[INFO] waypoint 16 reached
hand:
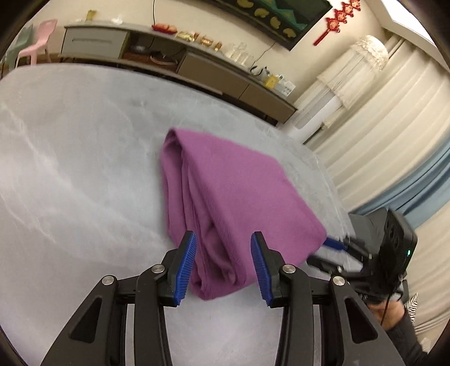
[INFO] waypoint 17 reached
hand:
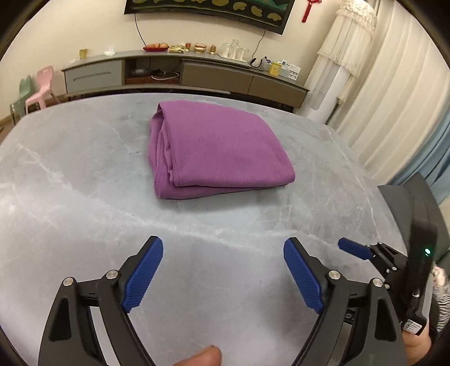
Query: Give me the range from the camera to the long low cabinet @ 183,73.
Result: 1.111 m
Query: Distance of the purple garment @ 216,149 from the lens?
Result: 0.240 m
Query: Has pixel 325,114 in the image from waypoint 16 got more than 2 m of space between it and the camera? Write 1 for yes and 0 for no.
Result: 0
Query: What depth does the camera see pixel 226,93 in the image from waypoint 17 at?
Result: 1.331 m
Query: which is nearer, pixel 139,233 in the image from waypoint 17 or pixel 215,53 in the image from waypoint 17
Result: Pixel 139,233 in the image from waypoint 17
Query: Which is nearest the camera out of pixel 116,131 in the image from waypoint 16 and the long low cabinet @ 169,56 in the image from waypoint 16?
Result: Pixel 116,131 in the image from waypoint 16
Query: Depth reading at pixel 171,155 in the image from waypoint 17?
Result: 0.214 m
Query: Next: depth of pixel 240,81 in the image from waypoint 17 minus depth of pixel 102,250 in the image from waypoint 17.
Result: 1.066 m
